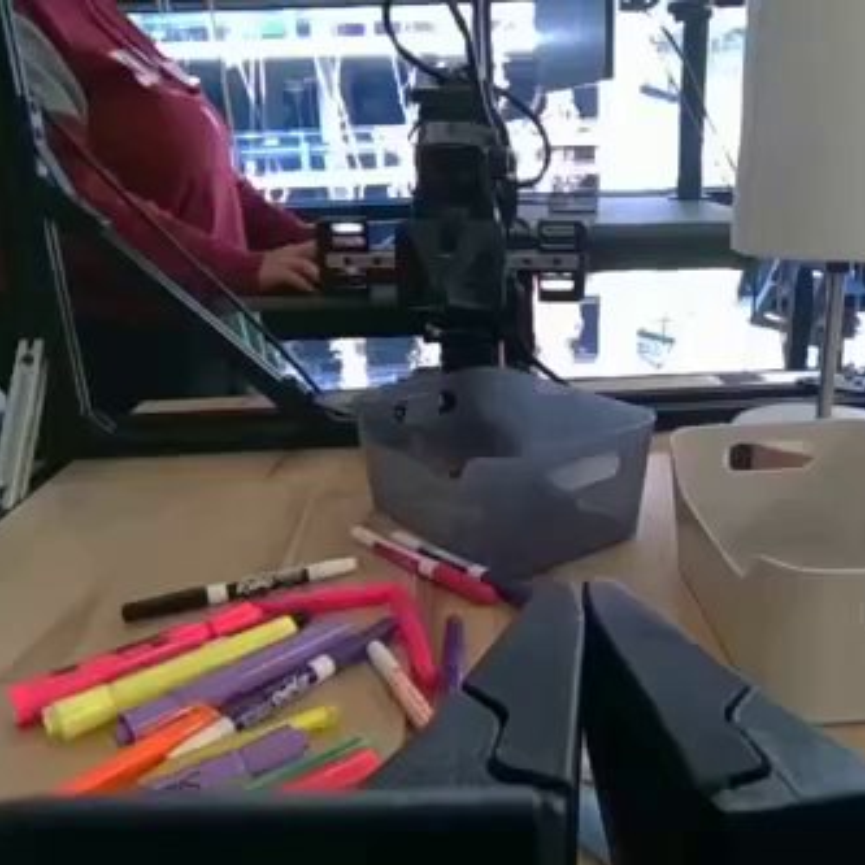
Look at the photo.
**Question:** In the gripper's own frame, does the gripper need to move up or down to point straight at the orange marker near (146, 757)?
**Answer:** down

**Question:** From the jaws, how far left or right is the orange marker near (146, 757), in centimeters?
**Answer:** left by 16.2 cm

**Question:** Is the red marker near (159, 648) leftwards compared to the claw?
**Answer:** yes

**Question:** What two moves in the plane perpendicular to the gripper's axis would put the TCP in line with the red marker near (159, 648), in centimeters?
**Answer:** left by 18.5 cm; down by 17.7 cm

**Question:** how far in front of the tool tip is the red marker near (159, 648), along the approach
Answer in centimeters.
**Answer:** 26.8 cm

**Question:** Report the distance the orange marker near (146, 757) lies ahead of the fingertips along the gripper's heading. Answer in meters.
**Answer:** 0.191 m

